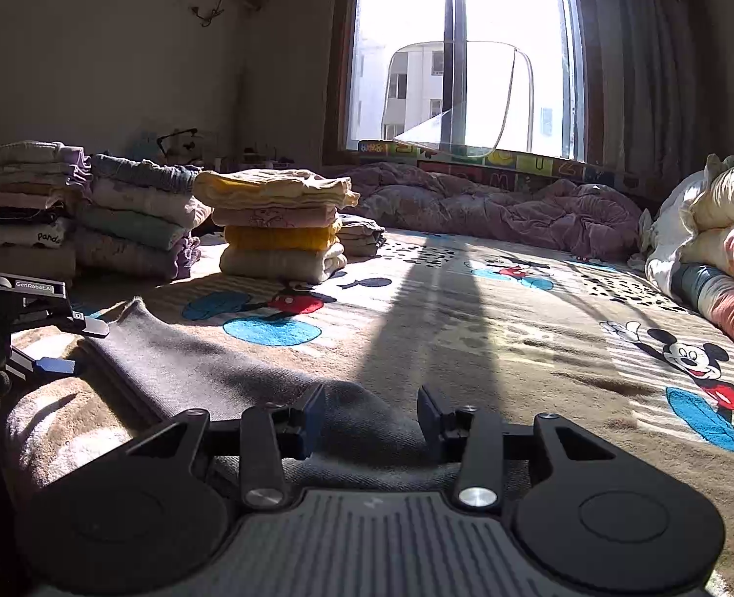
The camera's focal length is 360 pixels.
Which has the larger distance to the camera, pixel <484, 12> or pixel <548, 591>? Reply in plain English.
The more distant is pixel <484, 12>.
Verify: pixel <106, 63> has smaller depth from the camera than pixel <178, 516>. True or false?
False
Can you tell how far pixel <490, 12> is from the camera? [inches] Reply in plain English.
I'd estimate 58.7 in.
